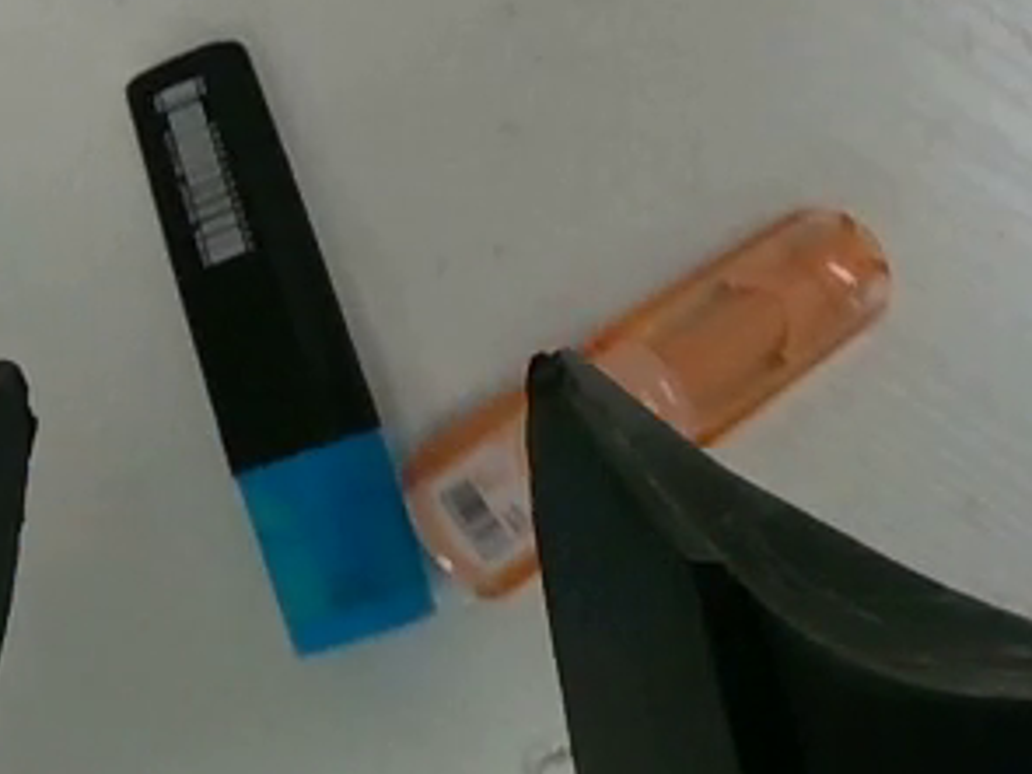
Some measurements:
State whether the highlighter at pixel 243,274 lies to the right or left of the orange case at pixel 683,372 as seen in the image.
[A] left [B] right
[A] left
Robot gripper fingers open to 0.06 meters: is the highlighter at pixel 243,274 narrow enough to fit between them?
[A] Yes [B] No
[A] Yes
